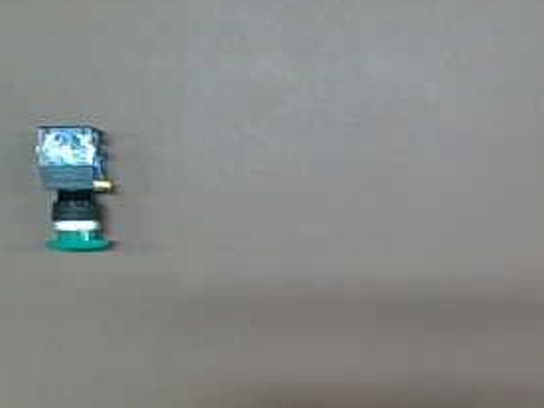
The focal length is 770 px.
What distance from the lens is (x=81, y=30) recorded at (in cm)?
52.8

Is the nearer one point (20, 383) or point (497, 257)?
point (497, 257)

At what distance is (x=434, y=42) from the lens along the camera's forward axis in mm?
507

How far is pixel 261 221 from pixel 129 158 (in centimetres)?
9.6

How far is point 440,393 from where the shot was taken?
518 millimetres

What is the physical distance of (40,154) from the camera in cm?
50.6

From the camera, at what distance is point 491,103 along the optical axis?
0.506 meters

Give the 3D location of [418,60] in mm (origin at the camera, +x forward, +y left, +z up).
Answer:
(509, -97, 95)

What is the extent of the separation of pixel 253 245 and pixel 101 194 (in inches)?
4.16

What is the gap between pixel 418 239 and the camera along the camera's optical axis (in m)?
0.515

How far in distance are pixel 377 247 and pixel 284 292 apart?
0.071 metres

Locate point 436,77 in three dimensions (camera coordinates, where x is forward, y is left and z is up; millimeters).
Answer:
(508, -109, 84)

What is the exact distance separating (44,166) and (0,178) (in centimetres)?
5.0

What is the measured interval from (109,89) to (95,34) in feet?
0.117

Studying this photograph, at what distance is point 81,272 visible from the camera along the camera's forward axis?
537 millimetres

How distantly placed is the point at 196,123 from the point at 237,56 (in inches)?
2.03

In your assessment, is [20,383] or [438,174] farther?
[20,383]

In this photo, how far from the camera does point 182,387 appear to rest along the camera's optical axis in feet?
1.755

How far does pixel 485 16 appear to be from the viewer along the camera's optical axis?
1.651 feet

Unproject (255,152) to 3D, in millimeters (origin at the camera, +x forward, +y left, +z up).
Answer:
(522, 10, 33)
